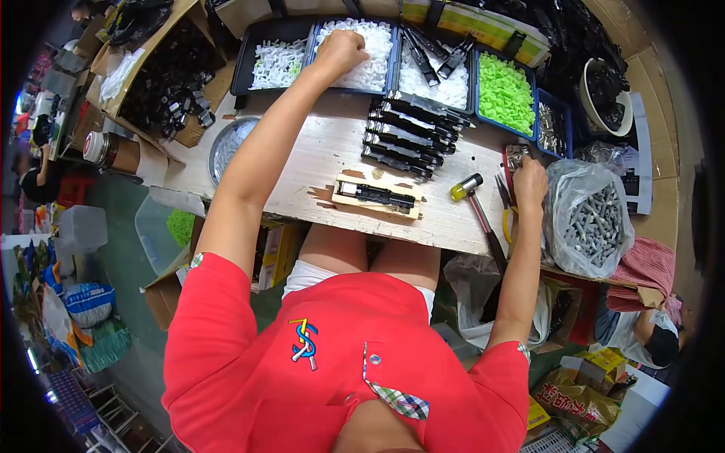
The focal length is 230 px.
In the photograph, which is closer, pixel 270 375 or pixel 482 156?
pixel 270 375

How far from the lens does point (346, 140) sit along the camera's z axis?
0.383 meters

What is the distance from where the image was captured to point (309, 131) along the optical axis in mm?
386

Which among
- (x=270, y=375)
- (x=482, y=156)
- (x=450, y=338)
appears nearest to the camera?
(x=270, y=375)

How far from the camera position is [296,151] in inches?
15.31

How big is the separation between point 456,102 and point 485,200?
18.5 cm

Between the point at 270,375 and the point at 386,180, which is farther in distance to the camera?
the point at 386,180

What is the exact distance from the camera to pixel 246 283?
0.613 ft

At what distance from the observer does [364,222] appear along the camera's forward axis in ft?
1.249

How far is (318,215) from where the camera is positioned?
1.251 feet

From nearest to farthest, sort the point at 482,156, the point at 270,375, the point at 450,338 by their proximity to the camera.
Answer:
the point at 270,375, the point at 482,156, the point at 450,338

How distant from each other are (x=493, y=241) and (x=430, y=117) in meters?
0.243

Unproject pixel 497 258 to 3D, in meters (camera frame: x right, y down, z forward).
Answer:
(0.261, 0.072, 0.366)

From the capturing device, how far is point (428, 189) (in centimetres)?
38.1

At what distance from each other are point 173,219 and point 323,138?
110.8 cm

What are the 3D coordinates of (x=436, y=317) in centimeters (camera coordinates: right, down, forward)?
(39.6, 48.2, 101.9)

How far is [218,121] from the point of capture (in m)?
0.386

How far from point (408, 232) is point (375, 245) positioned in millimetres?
224

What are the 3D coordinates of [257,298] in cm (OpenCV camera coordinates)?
(-44.3, 36.2, 95.5)

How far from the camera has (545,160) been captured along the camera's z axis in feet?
1.224

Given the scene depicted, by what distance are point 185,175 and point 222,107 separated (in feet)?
0.531

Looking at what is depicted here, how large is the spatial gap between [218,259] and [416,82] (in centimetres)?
38.7
